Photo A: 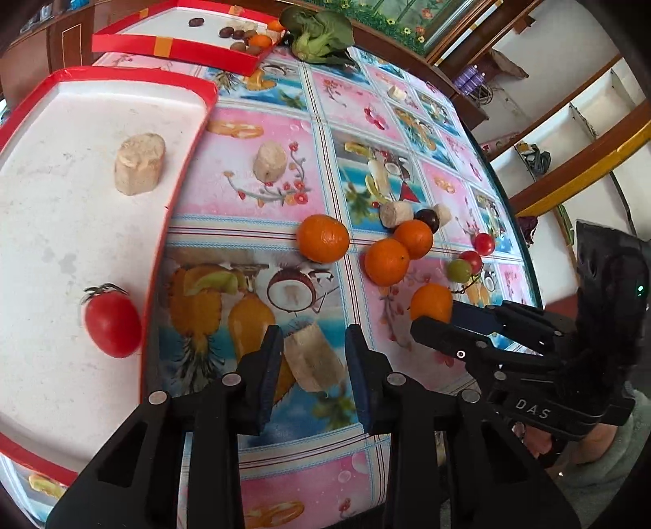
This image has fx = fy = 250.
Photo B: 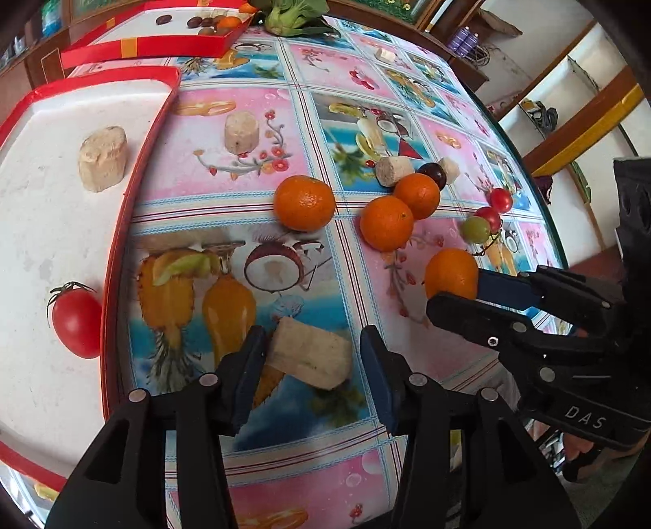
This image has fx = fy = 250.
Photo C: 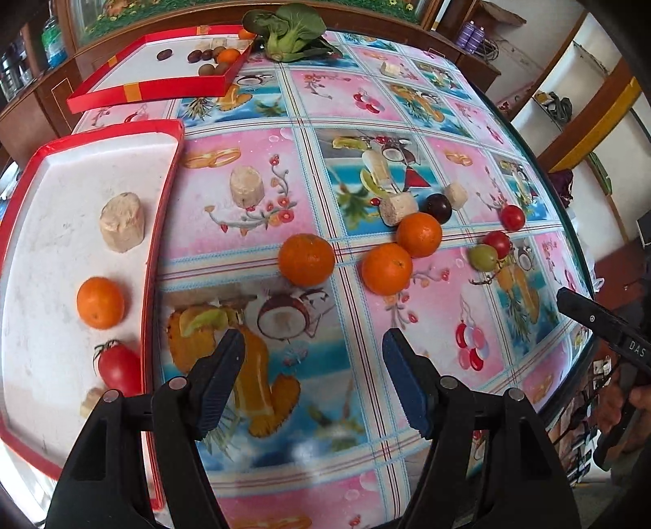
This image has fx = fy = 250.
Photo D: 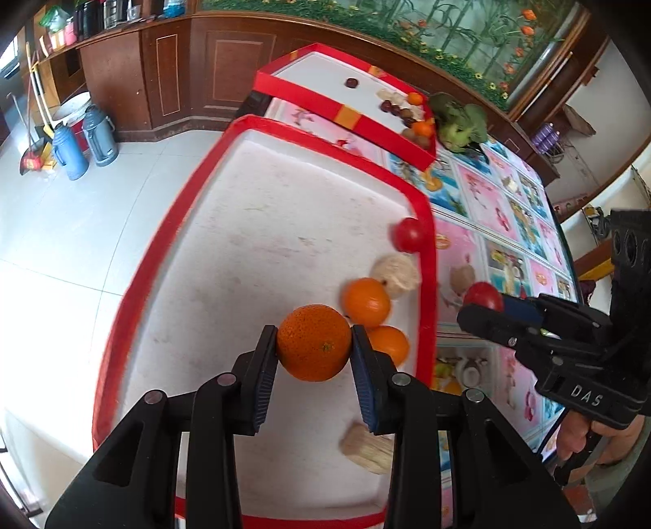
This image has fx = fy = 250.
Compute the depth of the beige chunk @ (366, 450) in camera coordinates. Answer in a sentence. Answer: The estimated depth of the beige chunk @ (366, 450) from the camera is 123 mm.
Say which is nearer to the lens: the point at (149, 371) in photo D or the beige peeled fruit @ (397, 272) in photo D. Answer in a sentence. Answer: In the depth comparison of the point at (149, 371) in photo D and the beige peeled fruit @ (397, 272) in photo D, the closer one is the point at (149, 371) in photo D.
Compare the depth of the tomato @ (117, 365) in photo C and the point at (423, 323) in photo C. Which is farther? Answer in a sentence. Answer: When the tomato @ (117, 365) in photo C and the point at (423, 323) in photo C are compared by camera distance, the farther is the point at (423, 323) in photo C.
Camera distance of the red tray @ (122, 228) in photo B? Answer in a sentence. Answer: The camera sees the red tray @ (122, 228) in photo B at a depth of 99 mm.
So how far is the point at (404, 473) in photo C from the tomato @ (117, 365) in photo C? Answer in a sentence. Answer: In the real scene, the point at (404, 473) in photo C and the tomato @ (117, 365) in photo C are separated by 201 mm, point to point.
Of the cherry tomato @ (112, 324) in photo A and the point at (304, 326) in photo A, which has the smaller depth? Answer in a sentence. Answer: Weighing the cherry tomato @ (112, 324) in photo A against the point at (304, 326) in photo A for camera distance, the nearer is the cherry tomato @ (112, 324) in photo A.
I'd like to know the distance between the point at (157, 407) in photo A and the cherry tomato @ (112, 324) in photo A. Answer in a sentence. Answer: The real-world distance between the point at (157, 407) in photo A and the cherry tomato @ (112, 324) in photo A is approximately 54 mm.
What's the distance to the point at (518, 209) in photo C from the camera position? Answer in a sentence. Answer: The point at (518, 209) in photo C sits 219 mm from the camera.
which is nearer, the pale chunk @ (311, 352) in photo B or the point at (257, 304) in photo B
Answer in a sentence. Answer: Of the pale chunk @ (311, 352) in photo B and the point at (257, 304) in photo B, the camera is closer to the pale chunk @ (311, 352) in photo B.
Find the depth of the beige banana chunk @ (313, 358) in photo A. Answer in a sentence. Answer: The distance between the lens and the beige banana chunk @ (313, 358) in photo A is 142 mm.
